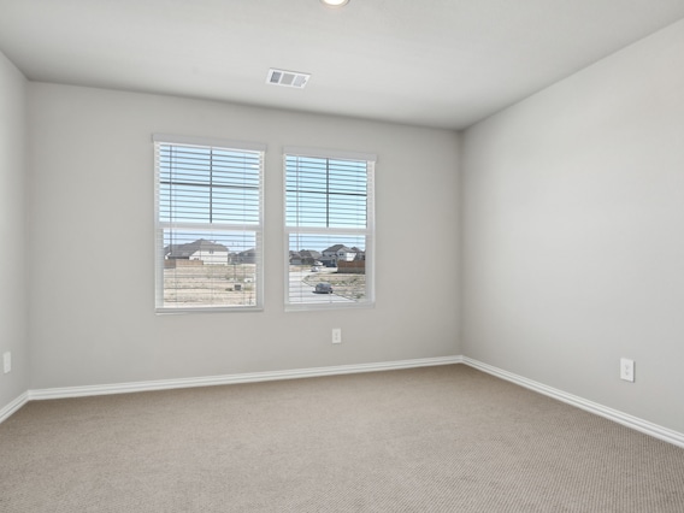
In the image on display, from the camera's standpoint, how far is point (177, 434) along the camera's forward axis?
278 cm

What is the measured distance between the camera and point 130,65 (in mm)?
3189

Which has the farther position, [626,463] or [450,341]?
[450,341]

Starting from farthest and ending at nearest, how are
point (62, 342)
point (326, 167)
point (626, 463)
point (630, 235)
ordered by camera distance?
point (326, 167), point (62, 342), point (630, 235), point (626, 463)

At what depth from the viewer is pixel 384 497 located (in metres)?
2.00

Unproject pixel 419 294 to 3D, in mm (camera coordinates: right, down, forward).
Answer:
(790, 385, 4515)

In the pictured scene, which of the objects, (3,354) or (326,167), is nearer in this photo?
(3,354)

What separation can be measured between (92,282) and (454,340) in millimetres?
3383

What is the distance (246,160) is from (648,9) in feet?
9.96

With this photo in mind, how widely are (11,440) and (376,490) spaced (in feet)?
7.20

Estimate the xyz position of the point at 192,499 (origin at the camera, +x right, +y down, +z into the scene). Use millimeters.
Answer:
(-668, 1084, 2023)

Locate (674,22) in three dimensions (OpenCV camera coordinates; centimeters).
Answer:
(193, -136, 253)

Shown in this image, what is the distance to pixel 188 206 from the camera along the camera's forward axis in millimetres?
3846

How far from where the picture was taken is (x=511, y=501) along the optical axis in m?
1.95

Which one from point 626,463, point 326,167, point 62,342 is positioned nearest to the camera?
point 626,463

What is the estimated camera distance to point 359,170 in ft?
14.3

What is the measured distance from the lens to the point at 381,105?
3944 mm

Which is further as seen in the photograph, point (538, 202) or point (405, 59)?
point (538, 202)

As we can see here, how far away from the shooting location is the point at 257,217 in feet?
13.2

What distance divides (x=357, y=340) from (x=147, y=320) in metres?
1.85

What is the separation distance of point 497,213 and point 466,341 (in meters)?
1.36

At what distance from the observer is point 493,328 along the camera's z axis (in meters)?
4.19

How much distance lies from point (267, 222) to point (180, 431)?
1.88m
